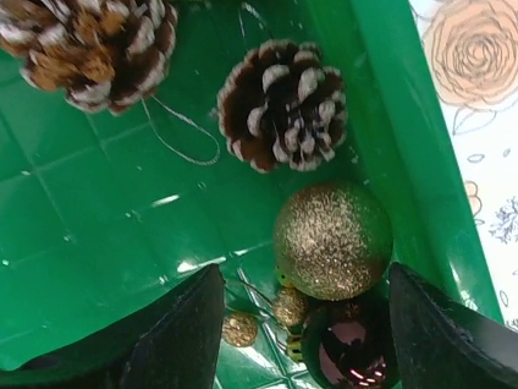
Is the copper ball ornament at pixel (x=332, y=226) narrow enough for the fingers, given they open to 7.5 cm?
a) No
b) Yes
b
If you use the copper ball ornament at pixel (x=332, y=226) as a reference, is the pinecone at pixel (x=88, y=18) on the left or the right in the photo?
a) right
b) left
b
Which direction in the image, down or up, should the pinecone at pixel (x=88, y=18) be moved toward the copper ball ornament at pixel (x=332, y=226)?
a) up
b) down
b
